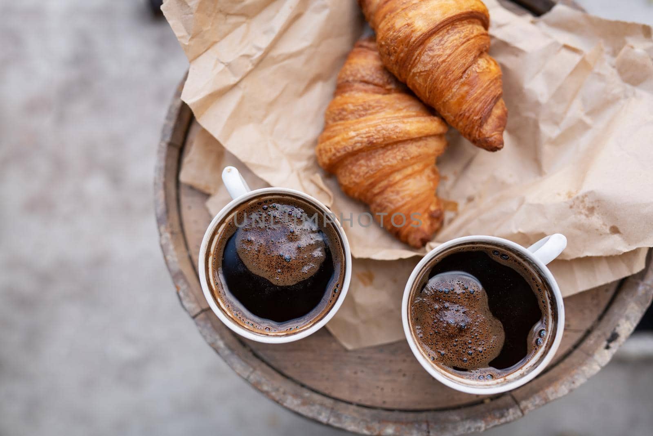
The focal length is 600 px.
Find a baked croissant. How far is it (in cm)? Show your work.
Location: (384, 146)
Edge pixels: (351, 52), (421, 246)
Apparent span = sqrt((421 - 351)**2 + (246 - 52)**2) = 206 px
Physical span ~ 12.6 cm
Distance from the camera = focal length * physical span / apparent span = 600 * 12.6 / 206 = 36.7 cm
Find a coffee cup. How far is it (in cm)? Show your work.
Location: (274, 262)
Edge pixels: (233, 166), (303, 336)
Apparent span = sqrt((303 - 233)**2 + (336 - 166)**2) = 184 px
Physical span ~ 10.5 cm
Distance from the camera = focal length * physical span / apparent span = 600 * 10.5 / 184 = 34.2 cm
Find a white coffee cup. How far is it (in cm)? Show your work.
Location: (205, 257)
Edge pixels: (227, 166), (301, 338)
Apparent span = sqrt((301 - 227)**2 + (338 - 166)**2) = 187 px
Physical span ~ 10.0 cm
Distance from the camera = focal length * physical span / apparent span = 600 * 10.0 / 187 = 32.1 cm
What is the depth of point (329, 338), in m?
0.375
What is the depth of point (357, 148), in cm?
35.6
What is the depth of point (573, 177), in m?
0.356
